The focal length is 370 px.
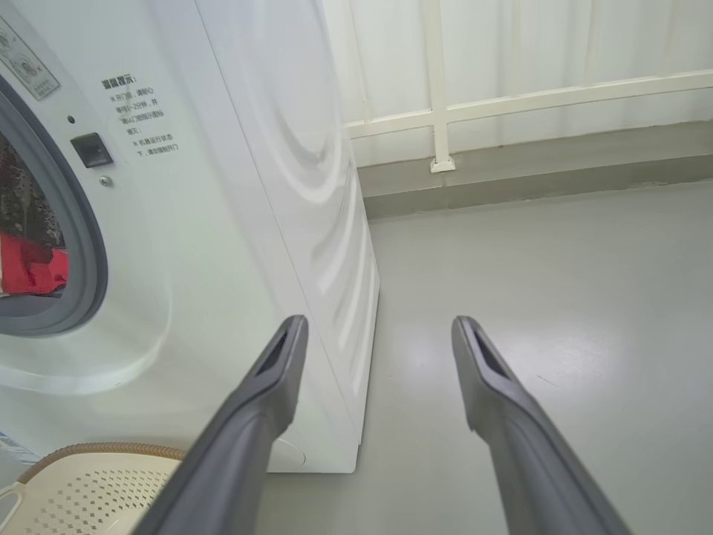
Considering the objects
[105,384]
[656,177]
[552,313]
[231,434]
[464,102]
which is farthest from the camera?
[464,102]

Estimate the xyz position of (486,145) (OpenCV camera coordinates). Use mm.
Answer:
(440, -415, 1265)

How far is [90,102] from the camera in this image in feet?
0.753

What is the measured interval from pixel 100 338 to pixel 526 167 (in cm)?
109.8

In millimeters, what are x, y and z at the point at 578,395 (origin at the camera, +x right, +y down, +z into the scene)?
(339, 195, 530)

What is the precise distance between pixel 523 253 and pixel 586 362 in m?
0.339

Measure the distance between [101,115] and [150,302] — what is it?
175 mm

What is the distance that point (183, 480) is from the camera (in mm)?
58

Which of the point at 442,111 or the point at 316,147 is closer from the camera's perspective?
the point at 316,147

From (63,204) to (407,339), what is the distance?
0.561m

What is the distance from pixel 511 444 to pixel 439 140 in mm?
1178

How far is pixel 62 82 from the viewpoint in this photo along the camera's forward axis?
0.799ft

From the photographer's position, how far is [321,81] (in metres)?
0.529

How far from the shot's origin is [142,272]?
0.328 meters

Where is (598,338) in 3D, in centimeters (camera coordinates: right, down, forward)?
(42.0, 12.3, 61.1)

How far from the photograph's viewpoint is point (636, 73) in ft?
3.317

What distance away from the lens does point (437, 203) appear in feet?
3.641

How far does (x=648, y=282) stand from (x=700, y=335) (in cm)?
14.9

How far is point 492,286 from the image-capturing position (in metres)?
0.780

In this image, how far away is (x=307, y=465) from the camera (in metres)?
0.476

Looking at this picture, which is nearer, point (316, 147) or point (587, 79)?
point (316, 147)

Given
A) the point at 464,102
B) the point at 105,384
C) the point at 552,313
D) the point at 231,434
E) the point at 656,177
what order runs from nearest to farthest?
the point at 231,434 → the point at 105,384 → the point at 552,313 → the point at 656,177 → the point at 464,102

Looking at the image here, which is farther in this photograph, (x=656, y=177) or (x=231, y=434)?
(x=656, y=177)
